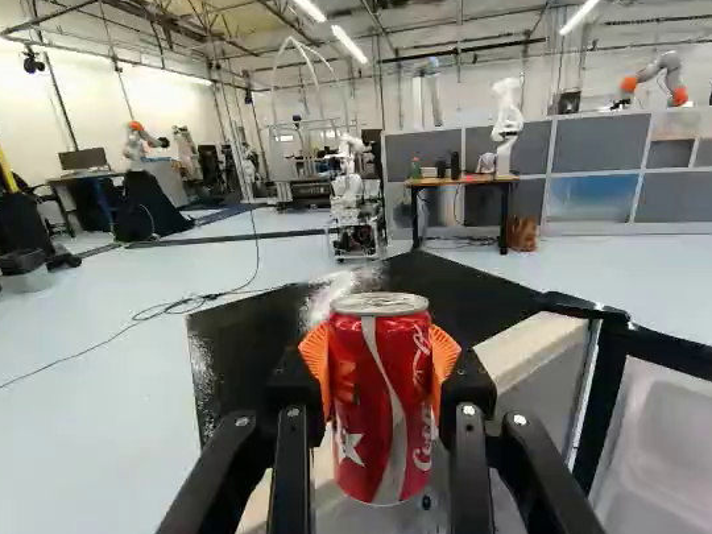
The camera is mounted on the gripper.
Estimate the distance from the camera to the red soda can located at <384, 406>. Tell me briefly. Maybe 14 cm.
I'm trying to tell which is farther from the camera, pixel <243, 406> or pixel <626, 234>. Answer in a sentence. The more distant is pixel <626, 234>.
Pixel <346, 3> closer than pixel <684, 198>? no
what's the real distance pixel <626, 234> to the red soda can located at <384, 406>
Answer in a sentence. The distance is about 411 cm.
How far would I have to move to get from pixel <666, 265> to pixel <684, 198> in a straight line? Tell me briefly. ~116 cm
